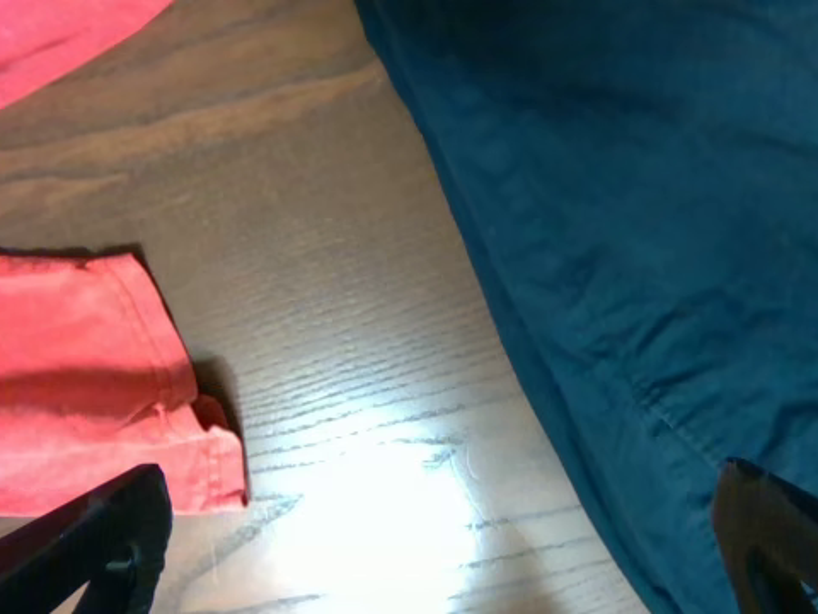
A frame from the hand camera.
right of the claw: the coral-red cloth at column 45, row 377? No
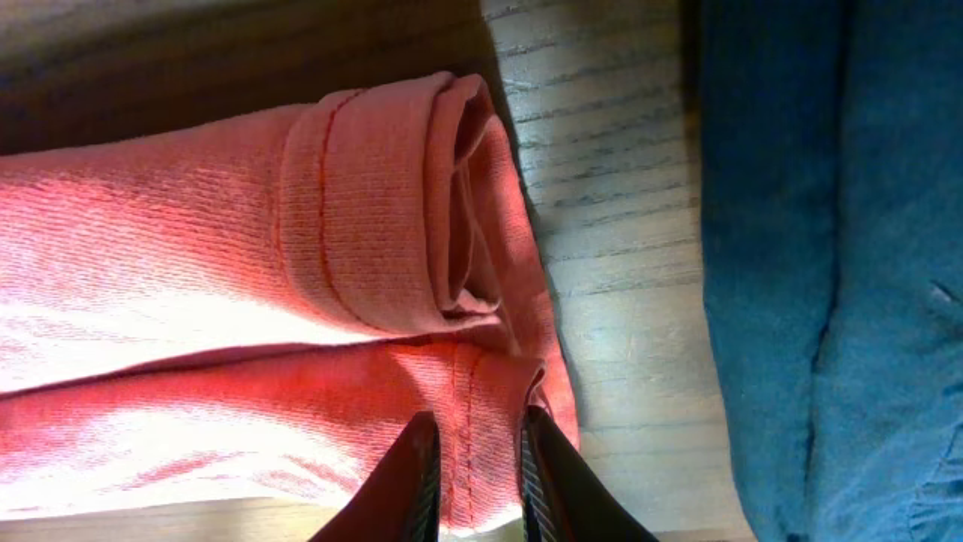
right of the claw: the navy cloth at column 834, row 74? Yes
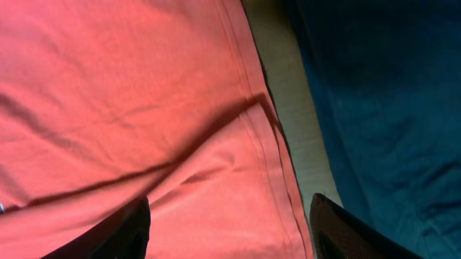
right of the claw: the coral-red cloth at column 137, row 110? No
